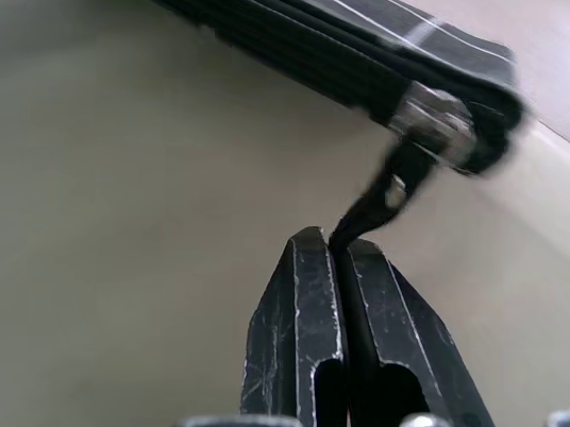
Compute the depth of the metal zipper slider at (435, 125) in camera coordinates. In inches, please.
3.1 inches

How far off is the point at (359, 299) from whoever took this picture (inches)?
2.7 inches

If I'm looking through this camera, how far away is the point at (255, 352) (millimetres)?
61 millimetres

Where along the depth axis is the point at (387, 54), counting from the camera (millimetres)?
82 millimetres

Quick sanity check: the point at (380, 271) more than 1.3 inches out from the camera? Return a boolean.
true

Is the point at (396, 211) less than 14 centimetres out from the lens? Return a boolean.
true

